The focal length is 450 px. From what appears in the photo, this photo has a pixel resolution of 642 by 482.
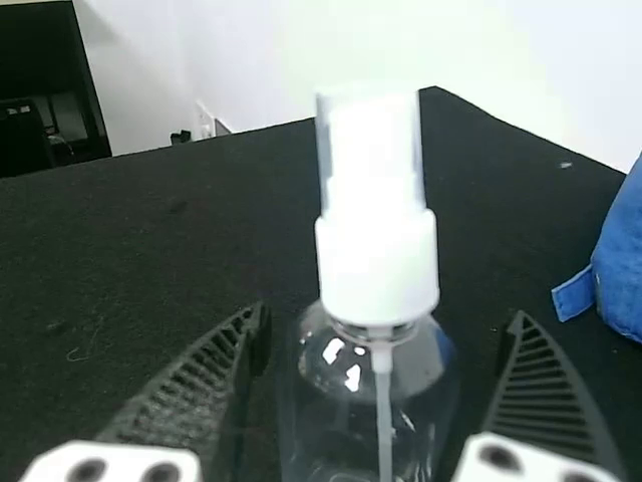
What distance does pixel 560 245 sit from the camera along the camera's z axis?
0.925 ft

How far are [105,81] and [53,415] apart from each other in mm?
1516

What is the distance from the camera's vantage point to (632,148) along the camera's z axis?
37.1 centimetres

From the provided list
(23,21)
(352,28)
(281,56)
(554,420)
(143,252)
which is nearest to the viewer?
(554,420)

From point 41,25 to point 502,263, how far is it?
1.46 m

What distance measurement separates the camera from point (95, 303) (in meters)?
0.23

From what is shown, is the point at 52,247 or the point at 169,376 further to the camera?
the point at 52,247

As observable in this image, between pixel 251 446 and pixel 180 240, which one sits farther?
pixel 180 240

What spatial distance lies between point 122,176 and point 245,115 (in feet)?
2.72

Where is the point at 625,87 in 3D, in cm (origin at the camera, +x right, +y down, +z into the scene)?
(24.8, -11.8, 36.5)

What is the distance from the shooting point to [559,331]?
22.3cm

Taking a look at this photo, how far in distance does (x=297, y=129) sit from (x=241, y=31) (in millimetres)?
684

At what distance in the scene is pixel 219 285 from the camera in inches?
9.49

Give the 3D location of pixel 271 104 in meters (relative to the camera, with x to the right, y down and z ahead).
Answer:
(-0.095, -0.278, 0.973)

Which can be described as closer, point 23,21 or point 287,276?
point 287,276

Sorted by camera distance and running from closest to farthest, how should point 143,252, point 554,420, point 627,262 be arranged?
point 554,420 < point 627,262 < point 143,252

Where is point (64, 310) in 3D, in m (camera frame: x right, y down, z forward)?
(-0.123, 0.037, 0.225)

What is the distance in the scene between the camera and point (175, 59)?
1.45m

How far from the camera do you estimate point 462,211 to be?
30.8cm

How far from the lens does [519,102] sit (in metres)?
0.45

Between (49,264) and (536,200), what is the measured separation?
0.31 m

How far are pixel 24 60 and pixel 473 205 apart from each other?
1454 millimetres

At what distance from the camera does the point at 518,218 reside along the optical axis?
0.30 meters
